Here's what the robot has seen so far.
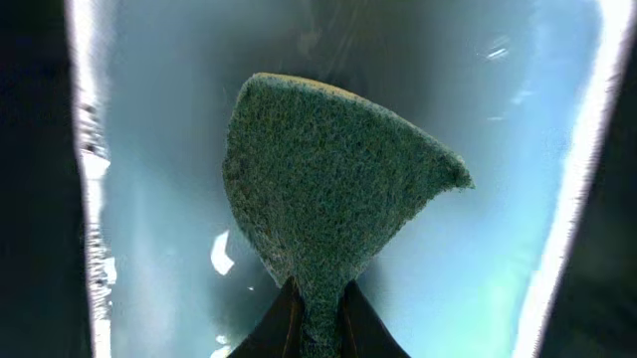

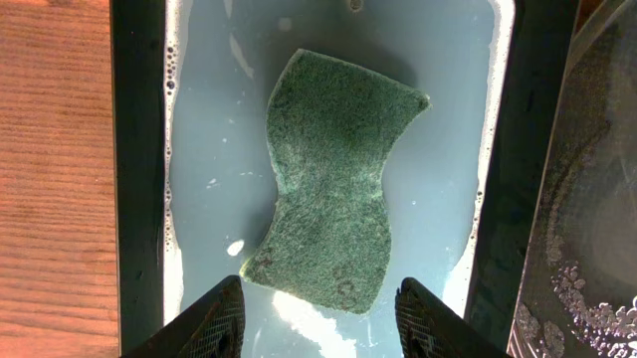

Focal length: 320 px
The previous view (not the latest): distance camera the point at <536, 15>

0.098 m

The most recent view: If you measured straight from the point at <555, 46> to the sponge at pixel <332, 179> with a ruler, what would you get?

0.116 m

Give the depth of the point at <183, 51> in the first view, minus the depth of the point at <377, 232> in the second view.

-0.062 m

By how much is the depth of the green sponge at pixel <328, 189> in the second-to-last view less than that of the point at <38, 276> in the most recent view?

0.096 m

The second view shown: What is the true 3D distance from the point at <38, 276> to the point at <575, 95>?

0.317 m

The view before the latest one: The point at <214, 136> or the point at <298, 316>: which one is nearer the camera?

the point at <298, 316>

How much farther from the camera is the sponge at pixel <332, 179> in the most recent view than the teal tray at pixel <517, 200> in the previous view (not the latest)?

0.040 m

